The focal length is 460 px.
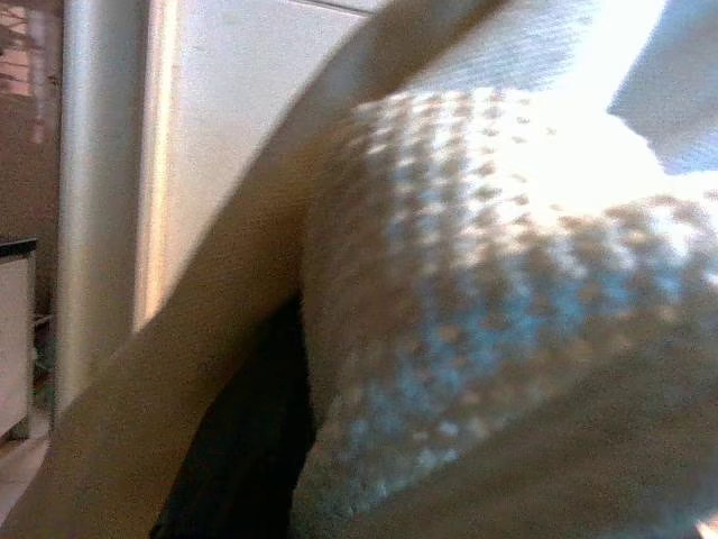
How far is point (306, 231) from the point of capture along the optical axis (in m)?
0.068

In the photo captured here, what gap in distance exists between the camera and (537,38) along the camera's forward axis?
63mm

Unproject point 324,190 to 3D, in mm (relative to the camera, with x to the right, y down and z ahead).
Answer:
(-5, -11, 64)

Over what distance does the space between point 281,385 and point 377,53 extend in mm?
53

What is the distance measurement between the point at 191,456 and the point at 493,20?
0.247 feet

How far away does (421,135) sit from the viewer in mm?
58

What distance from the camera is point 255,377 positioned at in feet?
0.219

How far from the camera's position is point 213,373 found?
0.240 feet

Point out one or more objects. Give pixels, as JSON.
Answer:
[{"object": "weave", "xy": [505, 282]}]

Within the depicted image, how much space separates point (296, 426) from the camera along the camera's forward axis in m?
0.061

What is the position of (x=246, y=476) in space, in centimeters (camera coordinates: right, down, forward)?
(-1.5, 2.7, 5.8)

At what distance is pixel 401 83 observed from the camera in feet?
0.227

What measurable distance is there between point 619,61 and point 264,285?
0.063m

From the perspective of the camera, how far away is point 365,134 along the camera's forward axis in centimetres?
6.0
